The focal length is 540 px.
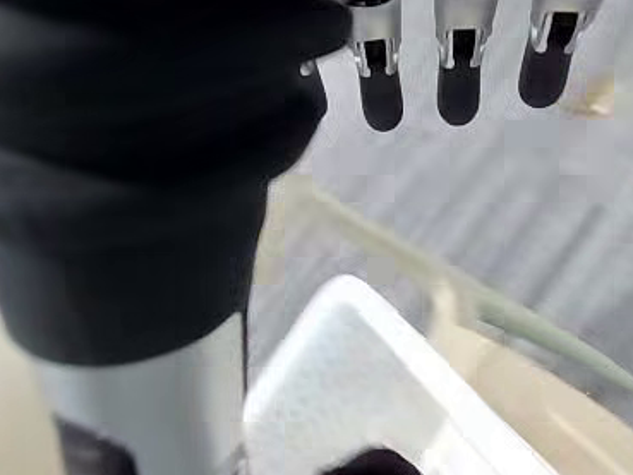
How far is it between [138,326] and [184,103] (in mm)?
32

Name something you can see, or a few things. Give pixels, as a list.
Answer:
- basket (359, 357)

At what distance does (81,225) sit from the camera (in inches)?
2.41

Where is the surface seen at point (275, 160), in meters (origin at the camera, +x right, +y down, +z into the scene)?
(-0.005, -0.010, 0.067)

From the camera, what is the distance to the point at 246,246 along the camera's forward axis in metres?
0.074

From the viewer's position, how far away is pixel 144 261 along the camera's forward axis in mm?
67

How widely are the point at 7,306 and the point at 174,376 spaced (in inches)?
0.92

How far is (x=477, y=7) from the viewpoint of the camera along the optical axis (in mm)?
143

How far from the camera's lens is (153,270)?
6.9 centimetres

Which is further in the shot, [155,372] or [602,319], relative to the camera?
[602,319]

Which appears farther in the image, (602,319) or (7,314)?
(602,319)

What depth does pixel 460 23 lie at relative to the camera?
5.94 inches

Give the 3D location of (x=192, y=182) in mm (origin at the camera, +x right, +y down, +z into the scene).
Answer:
(-14, -6, 63)

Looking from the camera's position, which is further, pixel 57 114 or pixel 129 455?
pixel 129 455

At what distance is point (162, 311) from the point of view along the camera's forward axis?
0.073 m

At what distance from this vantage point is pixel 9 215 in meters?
0.060

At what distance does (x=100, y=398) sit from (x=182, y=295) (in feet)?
0.068
